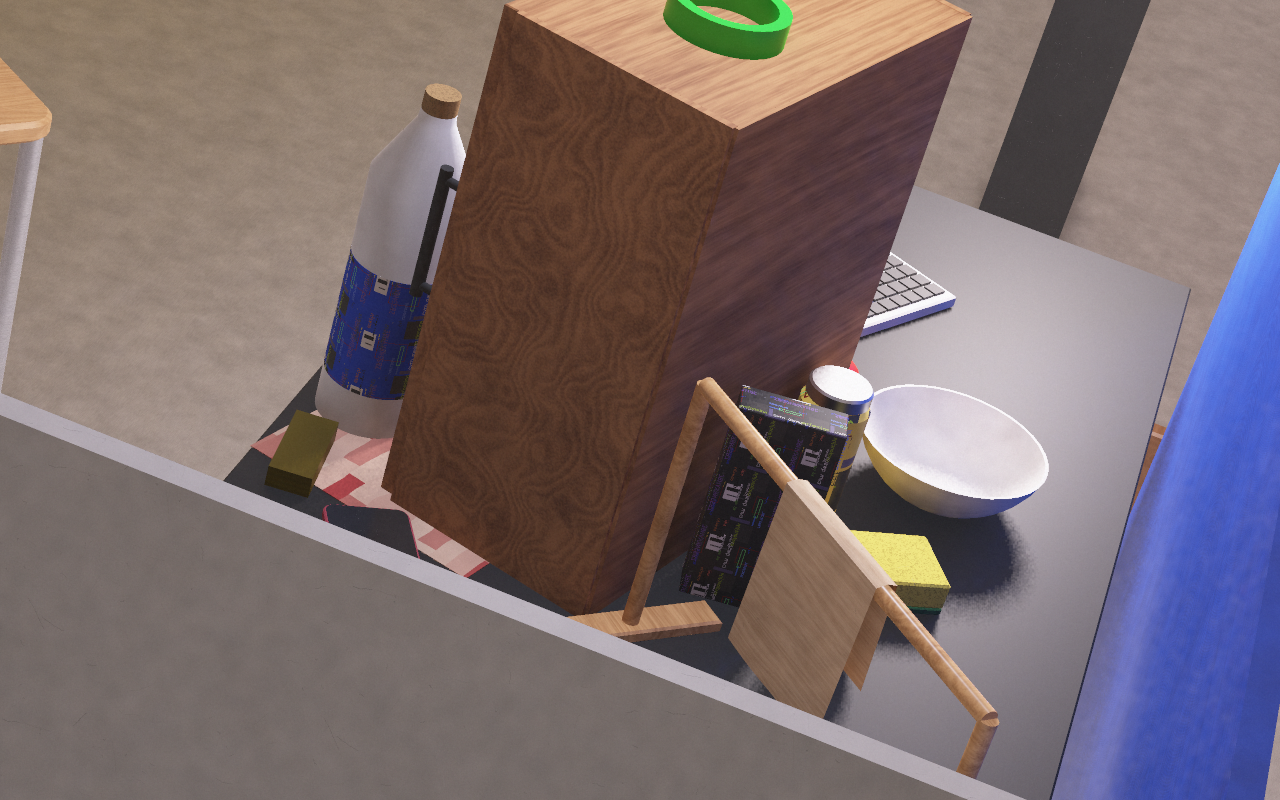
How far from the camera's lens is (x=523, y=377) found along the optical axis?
7.313ft

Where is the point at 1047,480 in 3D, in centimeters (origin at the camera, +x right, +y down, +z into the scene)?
(37.9, 7.5, 265.3)

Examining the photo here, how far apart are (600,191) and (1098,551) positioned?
690mm

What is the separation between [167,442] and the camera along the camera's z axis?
386.8cm

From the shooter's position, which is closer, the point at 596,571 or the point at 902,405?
the point at 596,571

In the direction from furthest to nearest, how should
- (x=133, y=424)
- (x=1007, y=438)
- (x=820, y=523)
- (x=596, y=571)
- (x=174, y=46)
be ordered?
(x=174, y=46) → (x=133, y=424) → (x=1007, y=438) → (x=596, y=571) → (x=820, y=523)

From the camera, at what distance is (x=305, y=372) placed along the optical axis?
4.103 m

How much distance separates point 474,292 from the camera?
2.228 meters

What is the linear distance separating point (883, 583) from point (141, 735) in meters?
0.551

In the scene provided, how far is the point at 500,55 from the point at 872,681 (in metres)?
0.593

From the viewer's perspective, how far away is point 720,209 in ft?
6.867

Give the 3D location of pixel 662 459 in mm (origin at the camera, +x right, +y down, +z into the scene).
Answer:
(18, 47, 2246)

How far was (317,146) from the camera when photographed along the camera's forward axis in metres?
4.683

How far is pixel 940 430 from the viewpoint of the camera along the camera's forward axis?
8.639 ft

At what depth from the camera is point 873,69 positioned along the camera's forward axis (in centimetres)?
221.3

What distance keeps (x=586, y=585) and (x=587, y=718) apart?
0.672m

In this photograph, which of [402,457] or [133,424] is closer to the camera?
[402,457]
